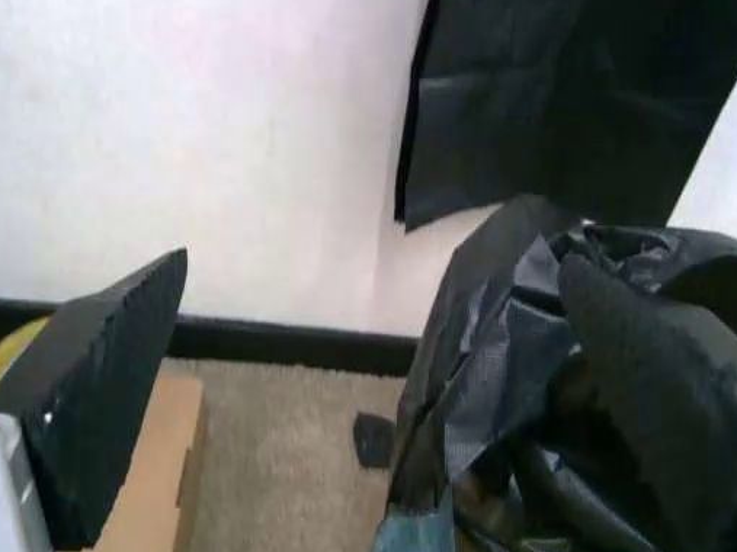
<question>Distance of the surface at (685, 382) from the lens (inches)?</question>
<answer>approx. 3.4 in</answer>
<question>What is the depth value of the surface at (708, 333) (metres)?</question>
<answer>approx. 0.091 m</answer>
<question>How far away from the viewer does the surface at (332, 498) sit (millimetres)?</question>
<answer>approx. 511 mm</answer>
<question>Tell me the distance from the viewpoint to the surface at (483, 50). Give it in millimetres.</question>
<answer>approx. 403 mm</answer>
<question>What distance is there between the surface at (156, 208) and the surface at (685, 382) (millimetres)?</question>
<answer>approx. 502 mm</answer>
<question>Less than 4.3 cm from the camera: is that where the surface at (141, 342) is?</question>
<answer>nope</answer>
